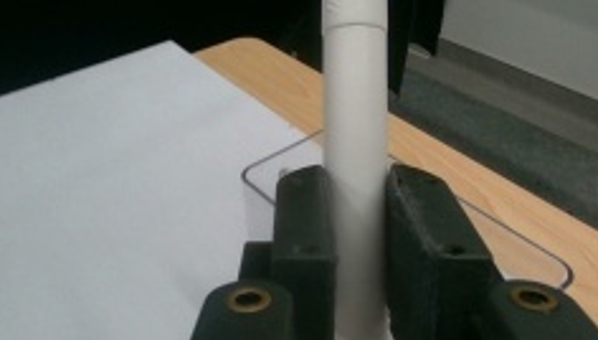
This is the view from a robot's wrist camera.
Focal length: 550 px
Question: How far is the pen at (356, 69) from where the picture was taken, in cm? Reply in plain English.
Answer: The distance from the camera to the pen at (356, 69) is 9.4 centimeters.

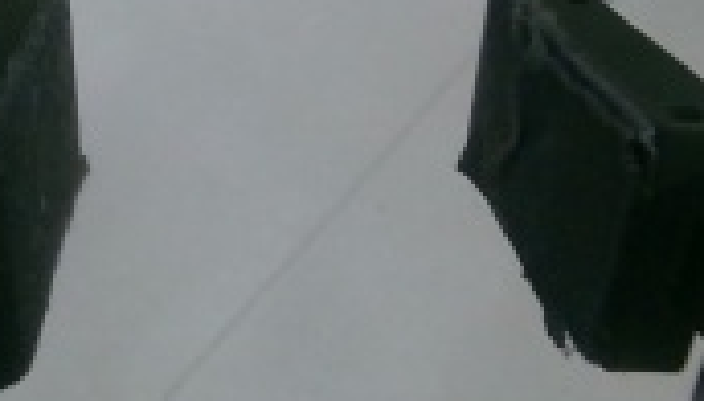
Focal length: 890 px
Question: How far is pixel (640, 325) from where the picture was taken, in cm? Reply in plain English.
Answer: The distance from the camera to pixel (640, 325) is 9.5 centimeters.

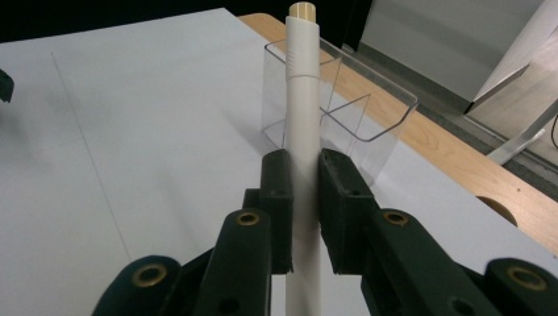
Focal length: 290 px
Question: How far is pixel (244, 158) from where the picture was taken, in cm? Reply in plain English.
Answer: The distance from the camera to pixel (244, 158) is 29.5 centimeters.

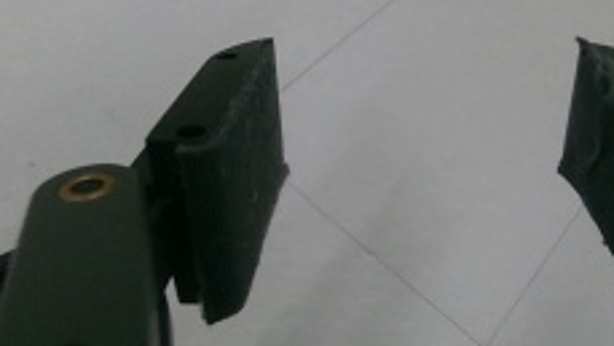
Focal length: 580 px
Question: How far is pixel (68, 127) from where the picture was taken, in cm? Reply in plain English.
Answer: The distance from the camera to pixel (68, 127) is 17.5 centimeters.

